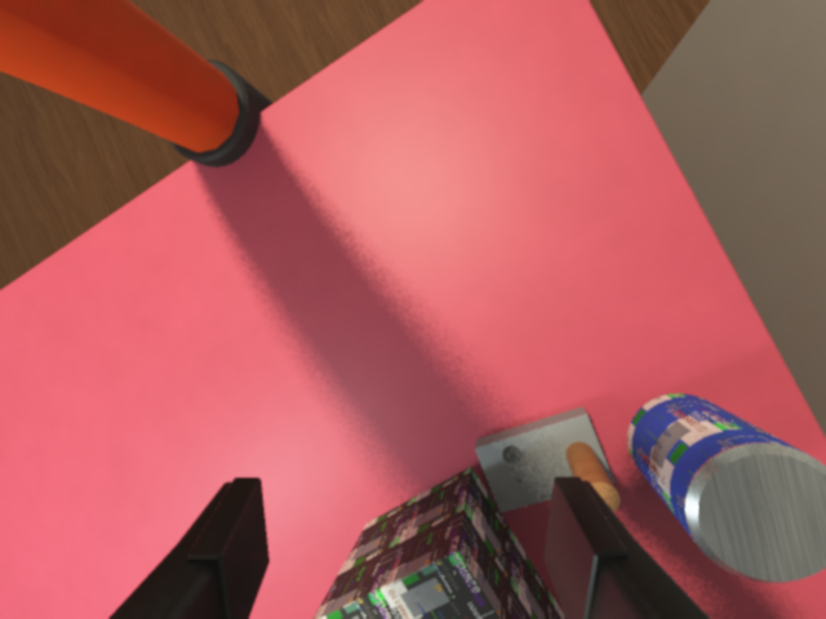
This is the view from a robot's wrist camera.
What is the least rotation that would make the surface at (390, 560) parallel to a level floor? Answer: 90 deg
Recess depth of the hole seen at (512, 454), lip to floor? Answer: 1 cm
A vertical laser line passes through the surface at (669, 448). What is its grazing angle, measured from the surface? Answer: 0 deg
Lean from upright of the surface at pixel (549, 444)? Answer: 90 deg
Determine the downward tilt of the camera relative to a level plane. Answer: 78 deg
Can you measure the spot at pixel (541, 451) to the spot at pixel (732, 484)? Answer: 13 cm
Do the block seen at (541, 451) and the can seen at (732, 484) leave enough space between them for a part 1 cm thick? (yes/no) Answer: yes
